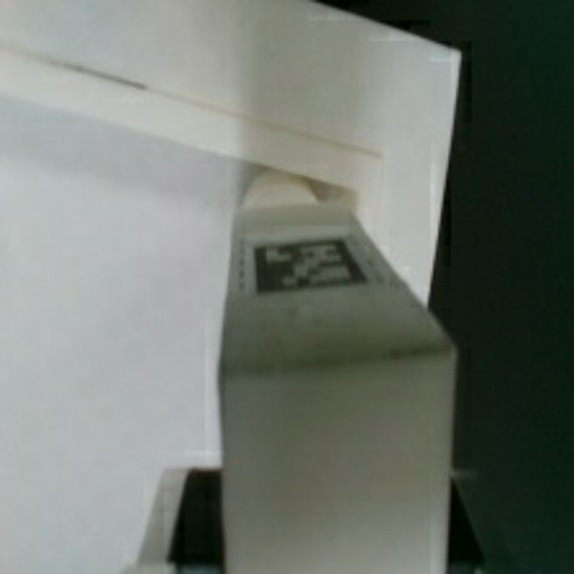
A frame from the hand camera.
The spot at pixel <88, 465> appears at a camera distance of 15.2 centimeters.
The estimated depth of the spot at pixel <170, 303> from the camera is 14.6 centimeters.
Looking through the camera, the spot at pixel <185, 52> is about 11.0 centimeters away.
